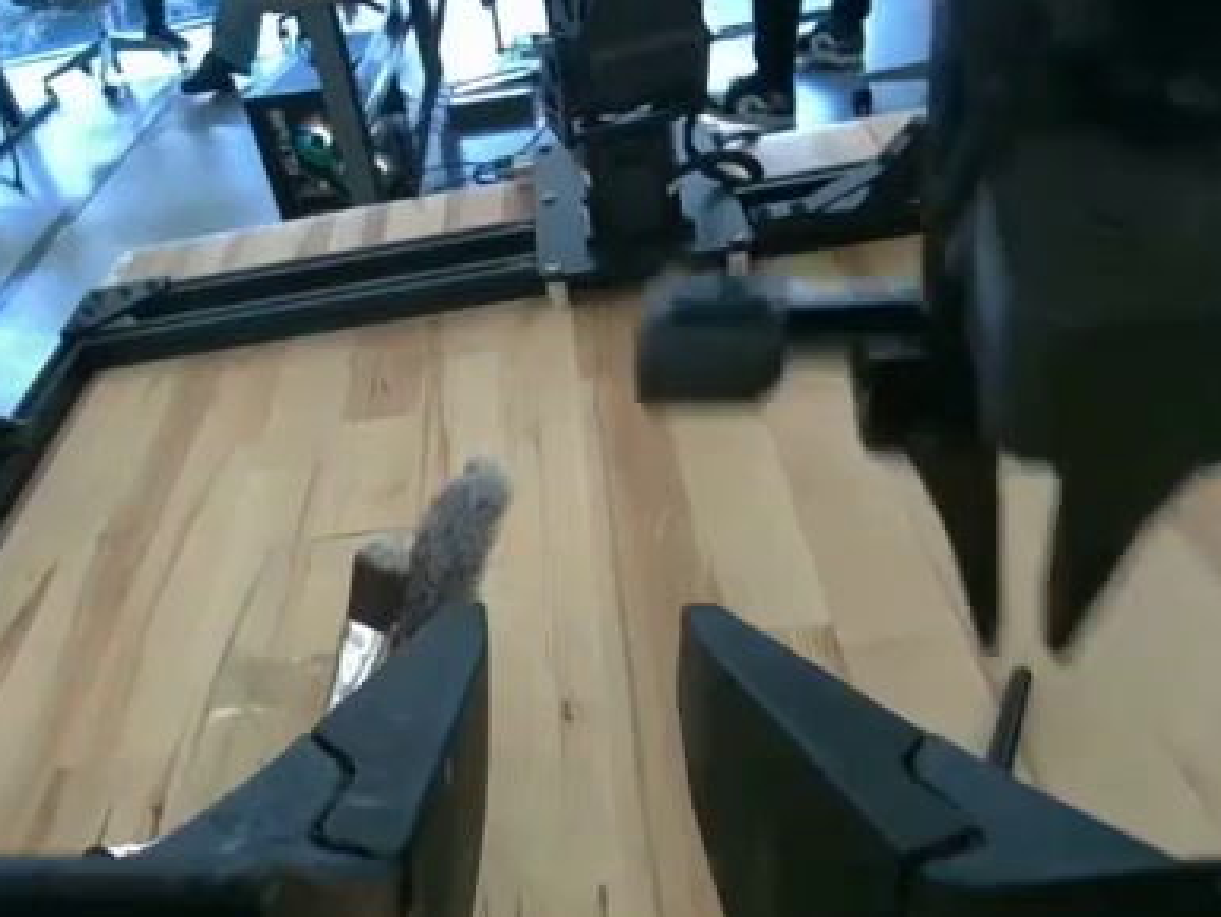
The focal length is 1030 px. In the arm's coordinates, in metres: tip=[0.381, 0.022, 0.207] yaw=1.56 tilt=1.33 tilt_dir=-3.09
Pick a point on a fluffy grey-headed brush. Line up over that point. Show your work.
Fluffy grey-headed brush: at (458, 563)
Where the gripper would land: below the image
Gap right in the image ≈ -0.043 m
Gap up in the image ≈ 0.133 m
Image right, in the arm's axes = (cos(yaw), sin(yaw)) = (cos(1.56), sin(1.56)) = (0.011, 1.000)
Image up, in the arm's axes = (-sin(yaw), cos(yaw)) = (-1.000, 0.011)
Move = gap right · image right + gap up · image up = -0.043 · (0.011, 1.000) + 0.133 · (-1.000, 0.011) = (-0.133, -0.042) m
New position = tip + move = (0.381, 0.022) + (-0.133, -0.042) = (0.248, -0.020) m
Length of the move = √((-0.133)² + (-0.042)²) = 0.139 m
Lined up already (within 0.02 m)? 0.139 ≥ 0.02, so no
